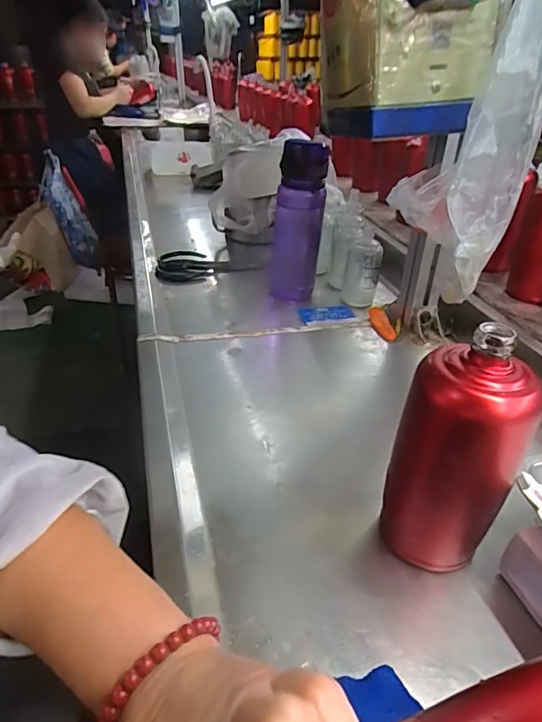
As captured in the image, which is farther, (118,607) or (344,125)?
(344,125)

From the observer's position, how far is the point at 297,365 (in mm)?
736

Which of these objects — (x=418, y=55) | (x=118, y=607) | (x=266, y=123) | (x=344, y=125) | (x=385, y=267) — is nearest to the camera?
(x=118, y=607)

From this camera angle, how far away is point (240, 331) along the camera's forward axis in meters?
0.671

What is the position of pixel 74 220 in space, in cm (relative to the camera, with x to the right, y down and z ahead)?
(-56.0, -40.1, 136.0)

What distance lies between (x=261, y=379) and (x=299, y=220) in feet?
0.811

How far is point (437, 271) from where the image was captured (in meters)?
0.646

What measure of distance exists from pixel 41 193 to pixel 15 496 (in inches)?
51.26

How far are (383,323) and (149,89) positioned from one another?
2123 millimetres

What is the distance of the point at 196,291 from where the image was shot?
797mm

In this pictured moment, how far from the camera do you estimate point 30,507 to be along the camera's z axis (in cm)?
25.6

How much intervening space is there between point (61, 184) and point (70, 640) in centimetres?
135.4

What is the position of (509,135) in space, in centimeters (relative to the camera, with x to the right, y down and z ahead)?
(22.6, -21.4, 45.3)

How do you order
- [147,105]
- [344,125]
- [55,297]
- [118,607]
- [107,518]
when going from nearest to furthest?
[118,607]
[107,518]
[344,125]
[55,297]
[147,105]

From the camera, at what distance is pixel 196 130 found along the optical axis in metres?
2.060

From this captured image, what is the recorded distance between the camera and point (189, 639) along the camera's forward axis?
228 mm

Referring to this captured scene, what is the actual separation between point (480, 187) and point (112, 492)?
16.69 inches

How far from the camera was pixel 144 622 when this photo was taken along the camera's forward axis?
231 millimetres

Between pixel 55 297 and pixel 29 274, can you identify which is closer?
pixel 29 274

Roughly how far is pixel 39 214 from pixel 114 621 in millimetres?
1349

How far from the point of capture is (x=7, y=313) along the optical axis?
82.48 inches

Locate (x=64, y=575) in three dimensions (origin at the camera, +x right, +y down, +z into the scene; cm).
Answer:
(-10.5, 10.9, 24.2)

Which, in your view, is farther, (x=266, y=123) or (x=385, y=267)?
(x=266, y=123)
